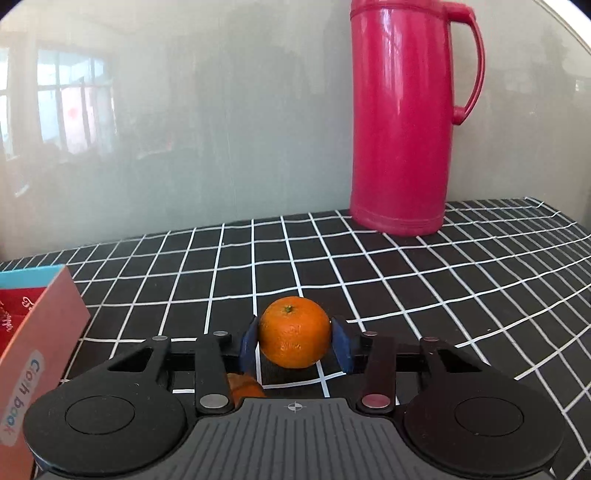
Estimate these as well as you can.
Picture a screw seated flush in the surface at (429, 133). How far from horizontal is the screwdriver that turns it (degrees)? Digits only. 3
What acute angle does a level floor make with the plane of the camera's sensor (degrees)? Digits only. 62
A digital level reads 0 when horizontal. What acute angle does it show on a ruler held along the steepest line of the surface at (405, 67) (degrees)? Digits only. 89
